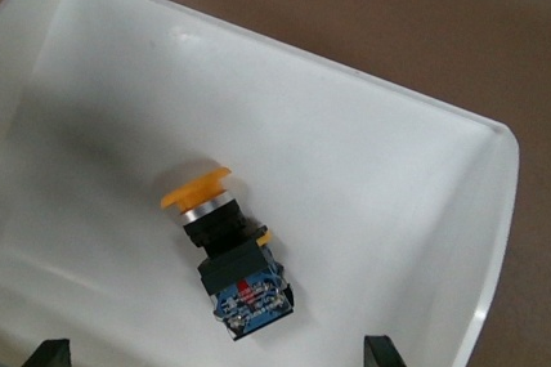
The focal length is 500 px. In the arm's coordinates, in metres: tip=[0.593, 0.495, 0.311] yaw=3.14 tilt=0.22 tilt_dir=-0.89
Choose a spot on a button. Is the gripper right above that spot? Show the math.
Button: at (222, 246)
Where the gripper would land: (246, 299)
Error right in the image: about -0.011 m
Error up in the image: about 0.025 m
Image right, in the arm's axes = (cos(yaw), sin(yaw)) = (cos(3.14), sin(3.14)) = (-1.000, 0.002)
Image up, in the arm's axes = (-sin(yaw), cos(yaw)) = (-0.002, -1.000)
Move = error right * image right + error up * image up = -0.011 * (-1.000, 0.002) + 0.025 * (-0.002, -1.000) = (0.011, -0.025) m
New position = tip + move = (0.593, 0.495) + (0.011, -0.025) = (0.604, 0.470) m
Length of the move = sqrt(0.011^2 + (-0.025)^2) = 0.027 m
Lined up (within 0.02 m)? 0.027 >= 0.02, so no
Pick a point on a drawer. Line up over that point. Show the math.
Drawer: at (479, 241)
Where the gripper would land: (246, 299)
Error right in the image: about 0.106 m
Error up in the image: about 0.027 m
Image right, in the arm's axes = (cos(yaw), sin(yaw)) = (cos(3.14), sin(3.14)) = (-1.000, 0.002)
Image up, in the arm's axes = (-sin(yaw), cos(yaw)) = (-0.002, -1.000)
Move = error right * image right + error up * image up = 0.106 * (-1.000, 0.002) + 0.027 * (-0.002, -1.000) = (-0.106, -0.027) m
New position = tip + move = (0.593, 0.495) + (-0.106, -0.027) = (0.487, 0.468) m
Length of the move = sqrt((-0.106)^2 + (-0.027)^2) = 0.109 m
Already lined up (within 0.02 m)? 0.109 >= 0.02, so no
